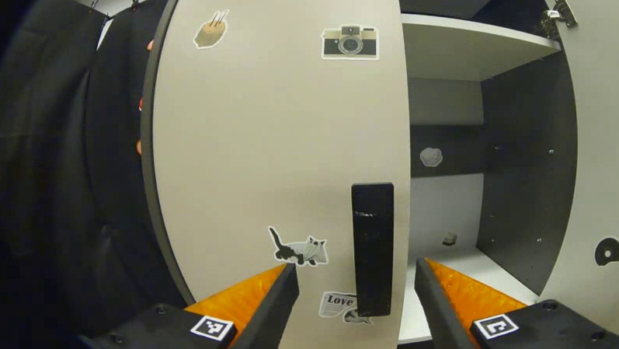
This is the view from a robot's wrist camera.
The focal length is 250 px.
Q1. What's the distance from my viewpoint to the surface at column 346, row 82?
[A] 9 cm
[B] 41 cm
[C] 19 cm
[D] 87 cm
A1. [C]

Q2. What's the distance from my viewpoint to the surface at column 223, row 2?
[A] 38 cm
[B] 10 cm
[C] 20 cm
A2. [C]

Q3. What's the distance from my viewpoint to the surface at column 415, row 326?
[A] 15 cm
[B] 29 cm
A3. [B]

